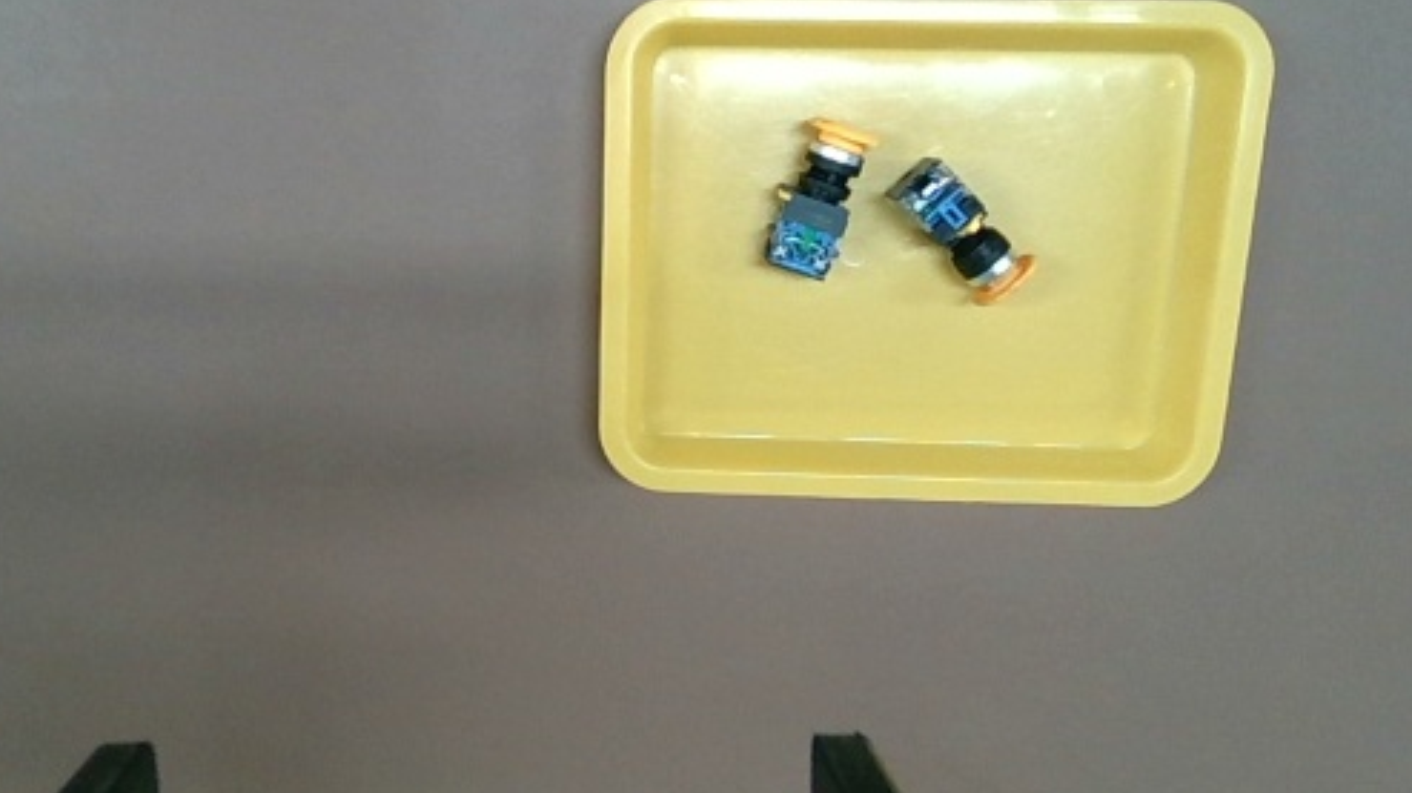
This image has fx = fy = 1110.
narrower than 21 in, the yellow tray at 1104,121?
yes
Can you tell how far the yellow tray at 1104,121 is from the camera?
57.8 cm
